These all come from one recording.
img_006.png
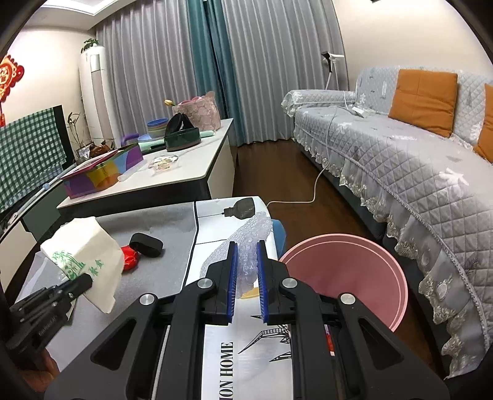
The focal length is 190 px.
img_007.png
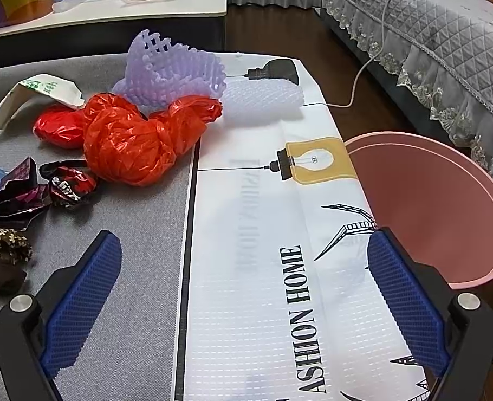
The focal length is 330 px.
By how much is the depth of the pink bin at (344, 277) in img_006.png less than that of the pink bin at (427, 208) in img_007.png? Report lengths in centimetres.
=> 7.9 centimetres
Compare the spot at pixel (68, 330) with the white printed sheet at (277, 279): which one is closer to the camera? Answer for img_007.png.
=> The spot at pixel (68, 330)
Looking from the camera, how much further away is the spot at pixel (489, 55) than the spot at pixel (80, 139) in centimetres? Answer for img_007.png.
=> About 17.6 centimetres
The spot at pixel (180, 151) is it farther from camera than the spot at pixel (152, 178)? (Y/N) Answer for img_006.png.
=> Y
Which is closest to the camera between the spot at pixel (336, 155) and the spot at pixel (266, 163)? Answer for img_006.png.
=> The spot at pixel (336, 155)
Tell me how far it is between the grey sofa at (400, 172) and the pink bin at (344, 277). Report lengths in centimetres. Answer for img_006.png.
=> About 33.0 centimetres
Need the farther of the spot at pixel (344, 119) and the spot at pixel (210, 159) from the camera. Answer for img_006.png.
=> The spot at pixel (344, 119)
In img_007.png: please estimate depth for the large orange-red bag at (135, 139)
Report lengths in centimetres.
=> About 25.1 centimetres
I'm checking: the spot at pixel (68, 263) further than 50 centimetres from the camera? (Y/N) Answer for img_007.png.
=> N
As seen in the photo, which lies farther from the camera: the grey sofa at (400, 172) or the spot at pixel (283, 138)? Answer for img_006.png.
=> The spot at pixel (283, 138)
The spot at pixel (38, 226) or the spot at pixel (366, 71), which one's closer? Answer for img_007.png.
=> The spot at pixel (38, 226)
